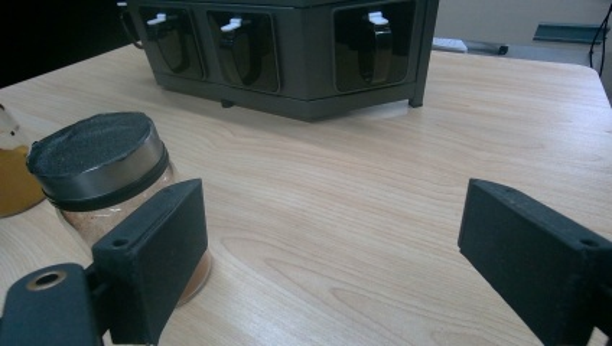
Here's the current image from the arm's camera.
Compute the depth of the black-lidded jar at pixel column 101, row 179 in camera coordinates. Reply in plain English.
Looks like 12.7 centimetres.
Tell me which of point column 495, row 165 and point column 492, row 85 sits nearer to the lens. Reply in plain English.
Point column 495, row 165.
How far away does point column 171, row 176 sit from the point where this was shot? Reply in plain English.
About 15.6 centimetres.
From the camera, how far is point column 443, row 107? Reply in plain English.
35.5 centimetres.
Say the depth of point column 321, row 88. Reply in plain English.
31.4 centimetres or so.
